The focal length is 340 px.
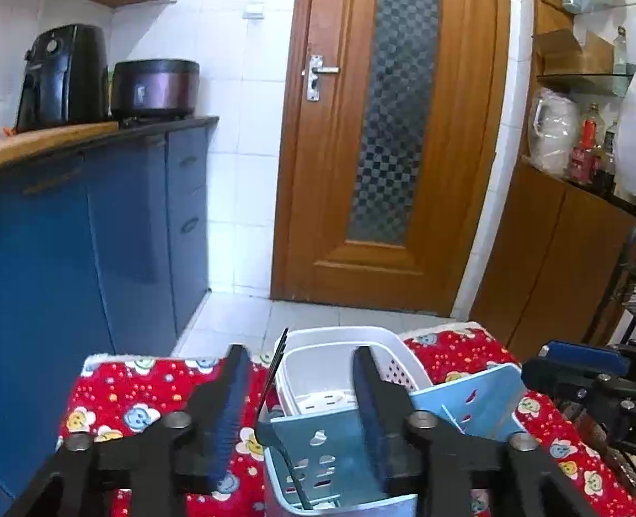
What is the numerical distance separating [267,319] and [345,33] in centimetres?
118.7

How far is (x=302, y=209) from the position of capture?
134.4 centimetres

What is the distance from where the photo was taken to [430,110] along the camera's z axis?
118.4cm

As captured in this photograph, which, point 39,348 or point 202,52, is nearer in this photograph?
point 39,348

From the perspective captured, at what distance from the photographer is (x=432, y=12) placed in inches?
39.78

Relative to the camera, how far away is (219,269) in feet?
4.899

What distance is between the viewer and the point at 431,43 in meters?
1.069

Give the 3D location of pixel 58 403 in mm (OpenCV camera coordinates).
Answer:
(-490, 274, 463)

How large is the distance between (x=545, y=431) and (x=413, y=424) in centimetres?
37.8

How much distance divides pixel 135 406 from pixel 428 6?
1.467 m

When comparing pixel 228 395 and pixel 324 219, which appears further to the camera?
pixel 324 219

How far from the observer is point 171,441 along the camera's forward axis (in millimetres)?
65

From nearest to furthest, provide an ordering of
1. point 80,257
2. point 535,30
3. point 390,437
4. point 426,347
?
1. point 390,437
2. point 426,347
3. point 80,257
4. point 535,30

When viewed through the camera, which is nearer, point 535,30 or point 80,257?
point 80,257

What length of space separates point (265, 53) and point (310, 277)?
94.0 centimetres

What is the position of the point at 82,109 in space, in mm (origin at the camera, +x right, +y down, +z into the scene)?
(-578, -376, 637)

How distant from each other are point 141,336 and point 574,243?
1272 millimetres

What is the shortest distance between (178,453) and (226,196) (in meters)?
1.363

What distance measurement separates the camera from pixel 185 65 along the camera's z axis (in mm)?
909

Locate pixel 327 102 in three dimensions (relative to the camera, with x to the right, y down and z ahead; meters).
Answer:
(0.039, -0.575, 1.169)

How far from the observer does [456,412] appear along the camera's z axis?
22.2 centimetres

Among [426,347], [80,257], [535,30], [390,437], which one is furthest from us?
[535,30]

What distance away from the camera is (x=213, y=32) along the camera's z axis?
1062 mm
